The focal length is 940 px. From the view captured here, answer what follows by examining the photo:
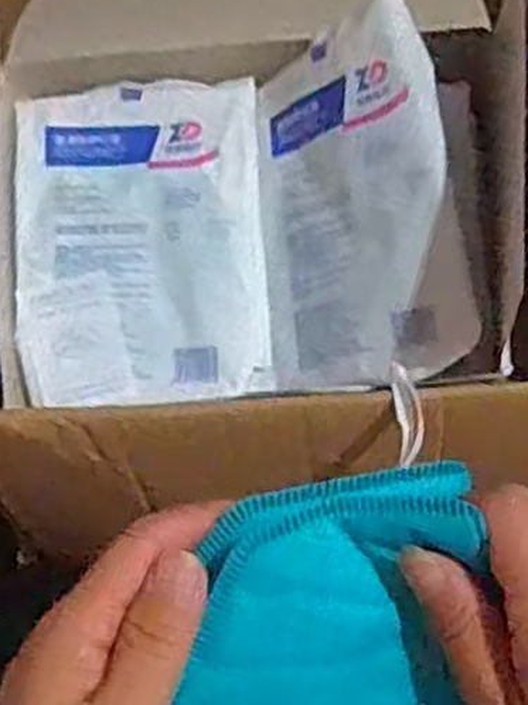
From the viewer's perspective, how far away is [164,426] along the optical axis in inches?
18.60

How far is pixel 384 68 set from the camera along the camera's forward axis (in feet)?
1.65

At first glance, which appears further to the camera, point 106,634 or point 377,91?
point 377,91

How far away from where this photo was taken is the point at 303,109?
53.7 cm

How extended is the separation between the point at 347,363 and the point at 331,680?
0.25m

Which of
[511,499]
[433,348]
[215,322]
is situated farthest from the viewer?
[215,322]

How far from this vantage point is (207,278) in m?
0.53

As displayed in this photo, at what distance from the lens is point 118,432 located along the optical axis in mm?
473

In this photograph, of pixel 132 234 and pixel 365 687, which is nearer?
pixel 365 687

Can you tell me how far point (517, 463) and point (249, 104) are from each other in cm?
24.7

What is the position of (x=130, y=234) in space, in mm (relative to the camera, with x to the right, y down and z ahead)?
(-71, -62, 538)

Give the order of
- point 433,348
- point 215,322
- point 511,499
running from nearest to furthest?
point 511,499
point 433,348
point 215,322

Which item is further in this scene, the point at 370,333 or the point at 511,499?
the point at 370,333

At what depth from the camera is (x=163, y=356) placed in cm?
52.3

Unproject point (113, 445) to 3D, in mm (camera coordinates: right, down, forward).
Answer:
(-74, 47, 475)

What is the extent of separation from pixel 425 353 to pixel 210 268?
13.0 cm

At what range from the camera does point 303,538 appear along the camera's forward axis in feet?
0.88

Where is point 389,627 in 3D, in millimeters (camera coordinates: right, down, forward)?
(38, 83, 274)

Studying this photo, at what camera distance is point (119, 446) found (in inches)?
18.69

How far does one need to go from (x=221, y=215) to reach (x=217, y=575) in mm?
303

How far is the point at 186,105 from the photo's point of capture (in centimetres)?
55.3

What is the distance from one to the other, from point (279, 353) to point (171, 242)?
0.08 meters

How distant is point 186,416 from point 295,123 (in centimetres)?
17.9
